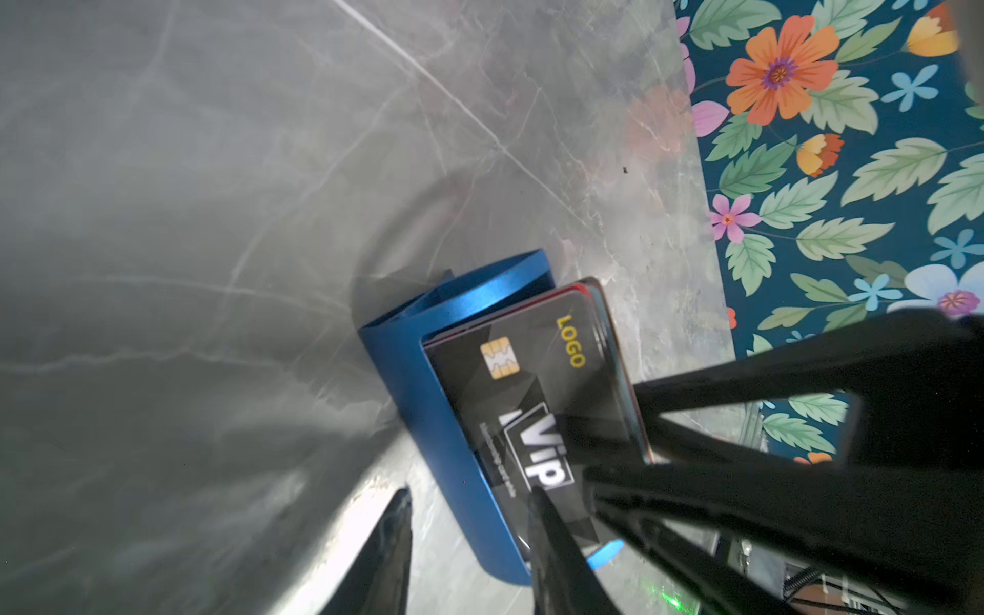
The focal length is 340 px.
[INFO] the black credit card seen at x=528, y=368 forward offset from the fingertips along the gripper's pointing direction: 1.3 cm
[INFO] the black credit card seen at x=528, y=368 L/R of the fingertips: Right
